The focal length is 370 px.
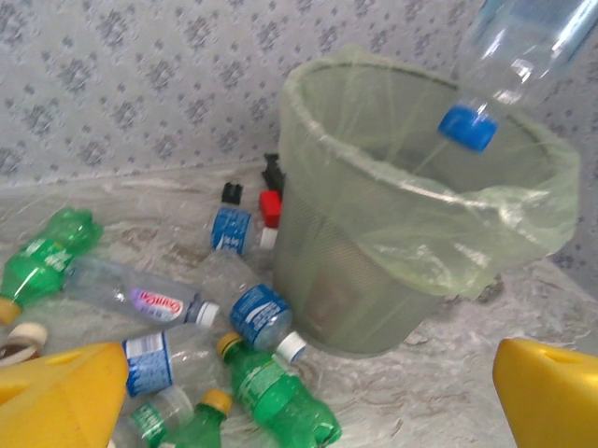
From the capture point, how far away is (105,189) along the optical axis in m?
0.592

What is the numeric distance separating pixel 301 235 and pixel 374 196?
126 millimetres

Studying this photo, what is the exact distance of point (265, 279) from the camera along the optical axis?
1.695 feet

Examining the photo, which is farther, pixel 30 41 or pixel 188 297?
pixel 30 41

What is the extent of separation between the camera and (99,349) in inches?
3.30

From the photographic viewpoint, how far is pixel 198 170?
2.240 feet

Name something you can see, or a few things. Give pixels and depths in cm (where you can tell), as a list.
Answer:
- clear blue-capped bottle (523, 42)
- thin liner (505, 233): 25.3 cm
- bin (374, 280): 34.2 cm
- blue-label bottle (262, 317): 41.3 cm
- green bottle (280, 397): 35.3 cm

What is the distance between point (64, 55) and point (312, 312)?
1.562 feet

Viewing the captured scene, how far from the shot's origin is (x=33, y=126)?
1.748 ft

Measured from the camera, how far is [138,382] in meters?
0.350

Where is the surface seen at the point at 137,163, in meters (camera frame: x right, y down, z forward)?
(-0.295, -0.108, 0.649)

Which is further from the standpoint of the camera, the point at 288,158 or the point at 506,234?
the point at 288,158

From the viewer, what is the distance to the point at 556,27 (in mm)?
189

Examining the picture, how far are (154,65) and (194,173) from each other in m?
0.192

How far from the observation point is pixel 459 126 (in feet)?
0.738

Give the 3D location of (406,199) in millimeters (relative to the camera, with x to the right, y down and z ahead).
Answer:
(72, -18, 257)

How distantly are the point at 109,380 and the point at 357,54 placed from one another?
1.396ft

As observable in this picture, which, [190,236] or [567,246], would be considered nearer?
[190,236]
